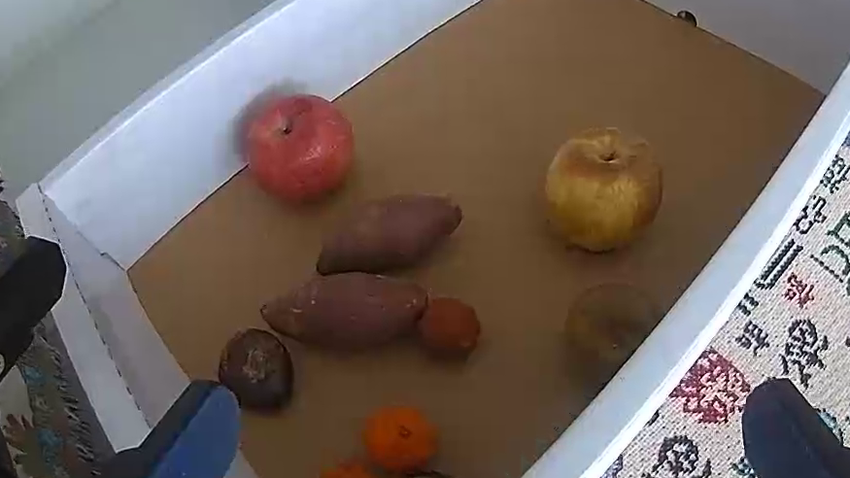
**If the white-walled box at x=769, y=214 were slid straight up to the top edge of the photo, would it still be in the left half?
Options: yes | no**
no

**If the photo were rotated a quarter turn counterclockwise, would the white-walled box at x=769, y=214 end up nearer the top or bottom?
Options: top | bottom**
top

